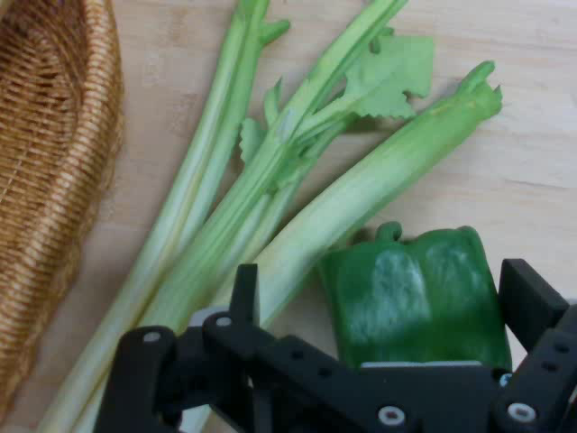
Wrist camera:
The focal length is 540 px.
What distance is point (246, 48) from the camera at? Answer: Around 0.260 metres
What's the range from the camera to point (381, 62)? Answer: Around 0.248 metres
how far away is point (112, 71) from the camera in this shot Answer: Around 0.203 metres
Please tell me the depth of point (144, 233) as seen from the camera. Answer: Around 0.264 metres
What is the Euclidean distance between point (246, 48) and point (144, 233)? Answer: Around 0.101 metres
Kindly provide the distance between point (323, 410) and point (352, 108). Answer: Around 0.161 metres
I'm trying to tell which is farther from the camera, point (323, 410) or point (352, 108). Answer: Point (352, 108)
